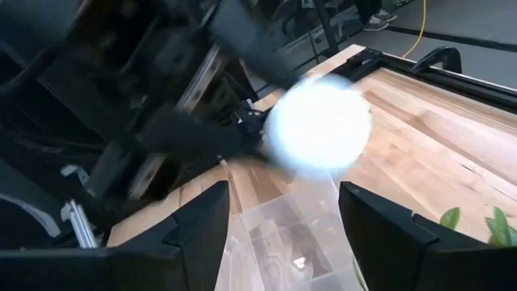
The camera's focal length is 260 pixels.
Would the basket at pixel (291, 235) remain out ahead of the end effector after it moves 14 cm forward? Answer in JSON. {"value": true}
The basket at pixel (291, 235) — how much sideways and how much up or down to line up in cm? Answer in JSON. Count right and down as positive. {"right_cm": 3.0, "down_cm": 19.4}
